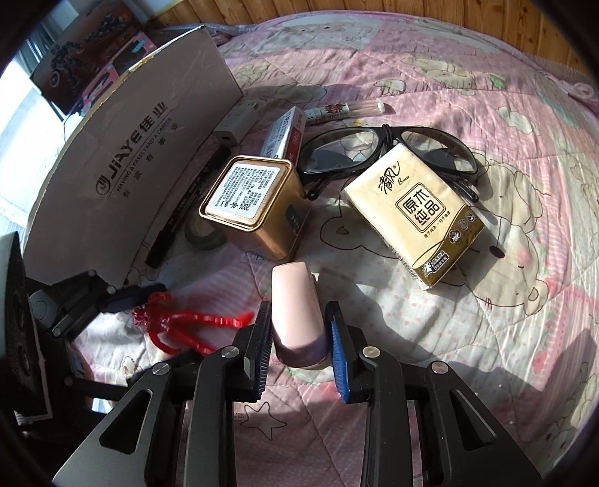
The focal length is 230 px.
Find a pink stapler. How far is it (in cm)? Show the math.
Pixel: (295, 300)
Edge pixels: (271, 321), (322, 312)
Size in the image = √((322 − 271)² + (321 − 312)²) = 52 px
Physical size ≈ 2.4 cm
Distance = focal length × physical size ÷ size in the image = 230 × 2.4 ÷ 52 = 10.6 cm
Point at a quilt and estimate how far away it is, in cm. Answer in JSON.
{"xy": [468, 318], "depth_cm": 10.7}
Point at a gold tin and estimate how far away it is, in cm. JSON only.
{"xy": [254, 210], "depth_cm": 11.5}
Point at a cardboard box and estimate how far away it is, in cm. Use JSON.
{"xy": [123, 157], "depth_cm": 15.5}
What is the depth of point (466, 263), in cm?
11.8
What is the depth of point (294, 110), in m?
0.168
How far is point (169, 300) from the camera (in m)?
0.158
